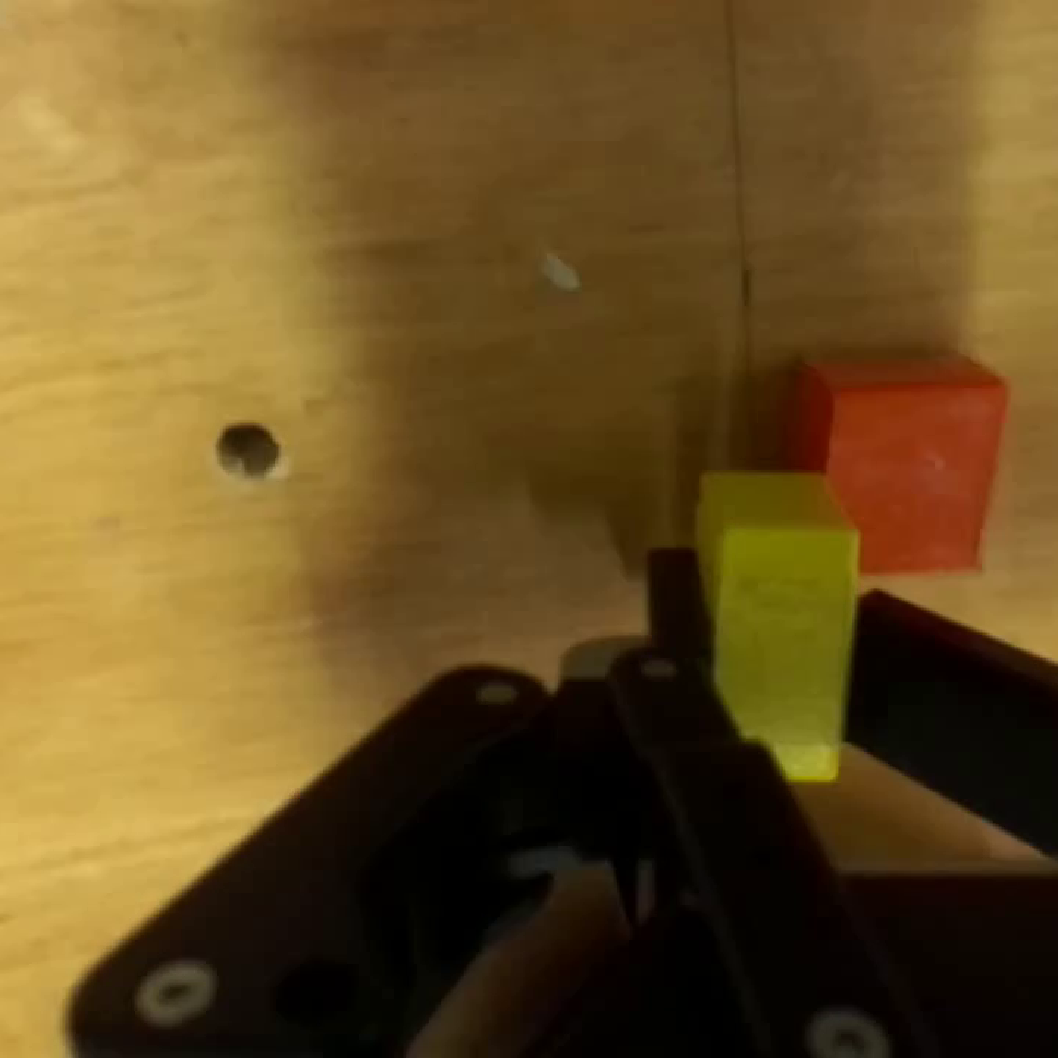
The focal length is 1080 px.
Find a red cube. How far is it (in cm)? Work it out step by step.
Pixel: (917, 475)
Edges: (785, 450), (997, 474)
Apparent size = √((997 − 785)² + (474 − 450)²) = 213 px
Actual size ≈ 3.2 cm
Depth = focal length × actual size / apparent size = 1080 × 3.2 / 213 = 16.2 cm
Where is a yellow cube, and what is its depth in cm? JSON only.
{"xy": [783, 631], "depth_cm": 14.3}
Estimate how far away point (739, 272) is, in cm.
16.4
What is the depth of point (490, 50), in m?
0.146
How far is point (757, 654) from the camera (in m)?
0.144
